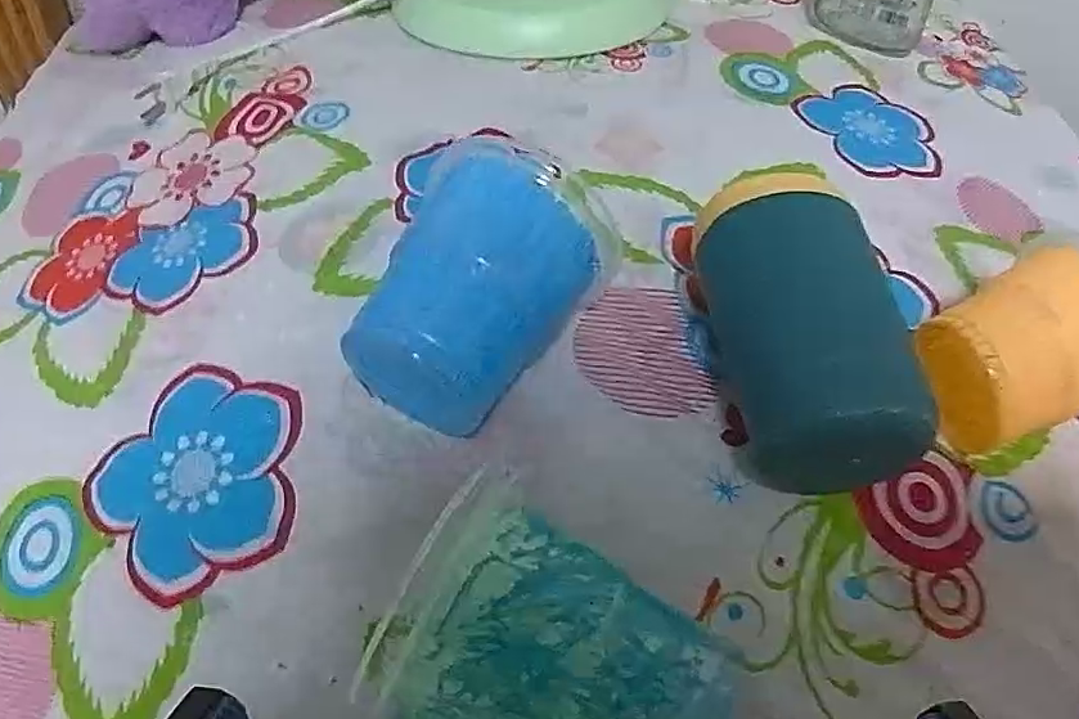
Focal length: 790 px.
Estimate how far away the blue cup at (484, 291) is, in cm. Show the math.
Real span ≈ 6.1 cm
Endpoints: (396, 244), (559, 332)
Span in the image = √((559 − 396)² + (332 − 244)²) = 185 px
Distance from the camera = focal length × real span ÷ span in the image = 790 × 6.1 ÷ 185 = 26.0 cm
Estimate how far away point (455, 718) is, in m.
0.171
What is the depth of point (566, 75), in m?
0.395
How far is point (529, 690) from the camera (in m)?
0.168
